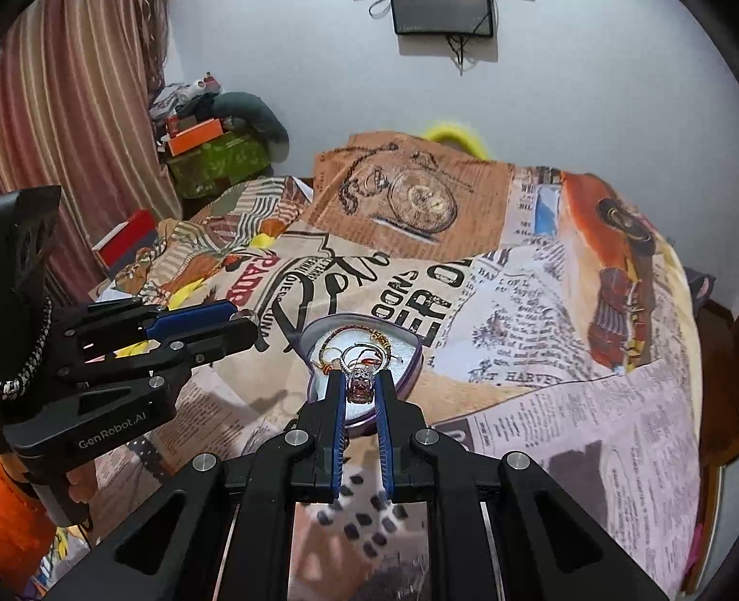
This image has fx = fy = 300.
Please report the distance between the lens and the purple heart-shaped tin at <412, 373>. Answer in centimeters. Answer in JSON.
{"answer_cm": 22.2}
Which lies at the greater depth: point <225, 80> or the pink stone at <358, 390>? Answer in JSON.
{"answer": "point <225, 80>"}
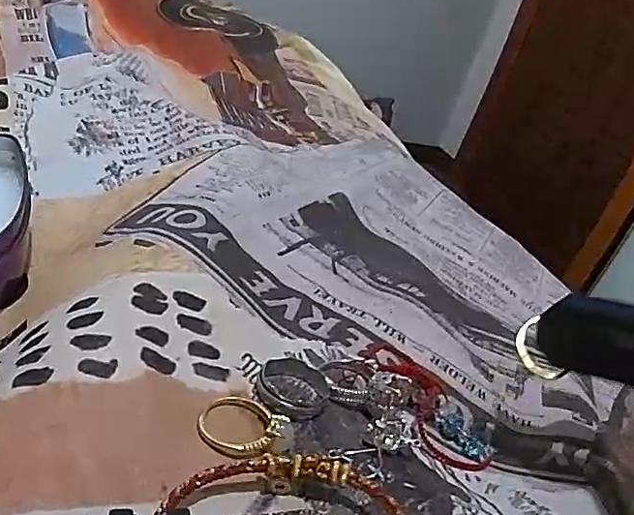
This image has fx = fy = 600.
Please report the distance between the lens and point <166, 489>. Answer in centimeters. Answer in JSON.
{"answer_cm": 12.7}
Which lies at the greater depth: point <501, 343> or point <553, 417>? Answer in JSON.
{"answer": "point <501, 343>"}
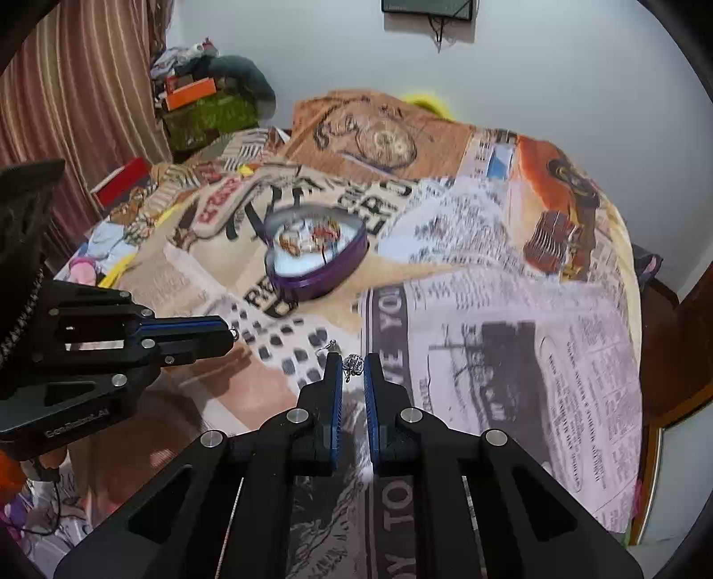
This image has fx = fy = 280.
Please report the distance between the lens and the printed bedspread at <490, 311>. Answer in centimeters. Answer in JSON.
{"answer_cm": 18.9}
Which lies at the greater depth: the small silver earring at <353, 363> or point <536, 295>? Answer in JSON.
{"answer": "point <536, 295>"}
